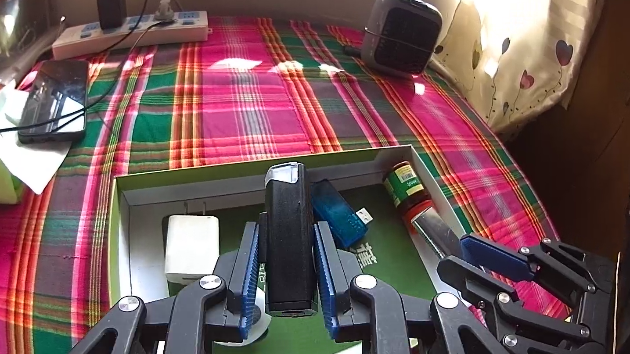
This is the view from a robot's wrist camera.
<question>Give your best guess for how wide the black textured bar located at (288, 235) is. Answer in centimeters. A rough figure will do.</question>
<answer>2 cm</answer>
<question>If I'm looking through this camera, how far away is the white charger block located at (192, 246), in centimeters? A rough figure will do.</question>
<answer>15 cm</answer>
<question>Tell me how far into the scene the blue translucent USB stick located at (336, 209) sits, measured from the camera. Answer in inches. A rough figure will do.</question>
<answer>8 in</answer>
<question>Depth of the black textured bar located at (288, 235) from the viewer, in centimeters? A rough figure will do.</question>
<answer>11 cm</answer>
